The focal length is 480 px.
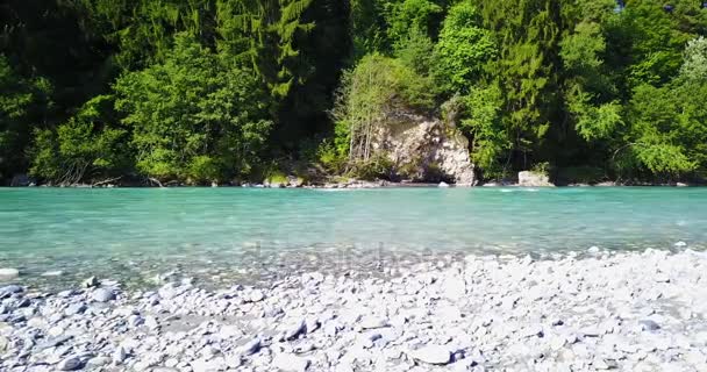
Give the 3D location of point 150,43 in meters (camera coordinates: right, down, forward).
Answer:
(-13.27, -9.32, 31.41)

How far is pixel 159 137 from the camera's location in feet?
89.7

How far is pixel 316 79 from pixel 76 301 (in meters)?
30.2

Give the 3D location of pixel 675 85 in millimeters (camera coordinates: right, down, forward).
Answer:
(24418, -7639, 36469)

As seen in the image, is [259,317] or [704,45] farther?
[704,45]

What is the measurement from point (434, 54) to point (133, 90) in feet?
62.7

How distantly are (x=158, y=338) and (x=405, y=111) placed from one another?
28.7 m

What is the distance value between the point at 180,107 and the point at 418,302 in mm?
25620

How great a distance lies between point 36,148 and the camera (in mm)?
25891

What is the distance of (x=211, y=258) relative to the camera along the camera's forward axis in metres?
7.28

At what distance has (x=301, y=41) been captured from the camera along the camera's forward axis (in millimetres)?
31734

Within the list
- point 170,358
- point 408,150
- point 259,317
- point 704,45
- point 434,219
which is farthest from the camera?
point 704,45

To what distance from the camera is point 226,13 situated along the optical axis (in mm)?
31109

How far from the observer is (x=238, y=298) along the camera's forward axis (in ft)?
16.7

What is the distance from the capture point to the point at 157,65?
94.3 feet

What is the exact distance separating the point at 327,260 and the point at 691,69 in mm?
41086

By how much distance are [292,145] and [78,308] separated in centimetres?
2779

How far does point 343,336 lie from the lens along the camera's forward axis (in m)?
4.08

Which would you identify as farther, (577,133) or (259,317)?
(577,133)

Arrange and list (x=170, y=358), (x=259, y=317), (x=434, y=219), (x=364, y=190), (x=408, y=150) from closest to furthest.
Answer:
(x=170, y=358)
(x=259, y=317)
(x=434, y=219)
(x=364, y=190)
(x=408, y=150)

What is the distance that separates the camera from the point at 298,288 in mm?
5527

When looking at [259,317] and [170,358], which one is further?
[259,317]

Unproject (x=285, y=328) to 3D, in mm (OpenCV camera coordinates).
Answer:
(-597, 1249, 4211)
